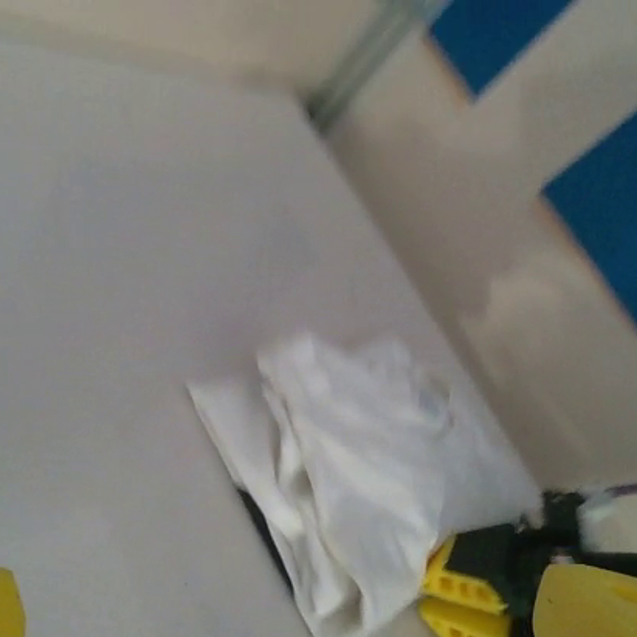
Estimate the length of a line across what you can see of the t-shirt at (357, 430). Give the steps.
True size: about 15.1 cm
Edges: (307, 333), (425, 562)
Size in the image = sqrt((425 - 307)^2 + (562 - 333)^2) = 258 px
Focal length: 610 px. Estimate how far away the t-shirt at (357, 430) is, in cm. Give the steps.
Depth = focal length * true size / size in the image = 610 * 15.1 / 258 = 35.7 cm
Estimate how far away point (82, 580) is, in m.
0.28
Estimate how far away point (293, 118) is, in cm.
62.8
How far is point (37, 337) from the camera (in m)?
0.33
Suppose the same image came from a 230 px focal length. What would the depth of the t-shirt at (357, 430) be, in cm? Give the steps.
Depth = focal length * true size / size in the image = 230 * 15.1 / 258 = 13.5 cm
